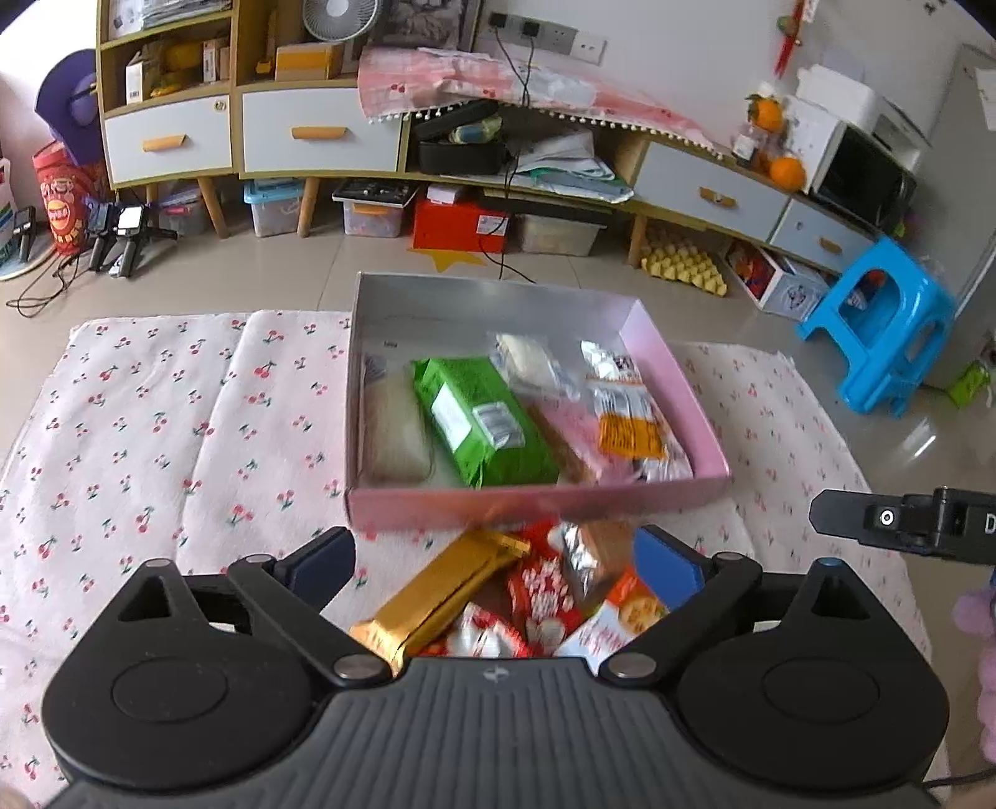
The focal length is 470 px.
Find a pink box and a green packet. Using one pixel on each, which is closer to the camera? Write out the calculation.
Pink box: pixel (406, 318), depth ≈ 37.6 cm
Green packet: pixel (496, 445), depth ≈ 25.8 cm
Compare the depths: 25.8 < 37.6
Answer: green packet
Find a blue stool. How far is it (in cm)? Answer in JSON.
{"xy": [883, 349], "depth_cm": 91.9}
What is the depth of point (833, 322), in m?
1.09
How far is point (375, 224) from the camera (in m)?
1.04
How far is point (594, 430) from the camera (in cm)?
30.9
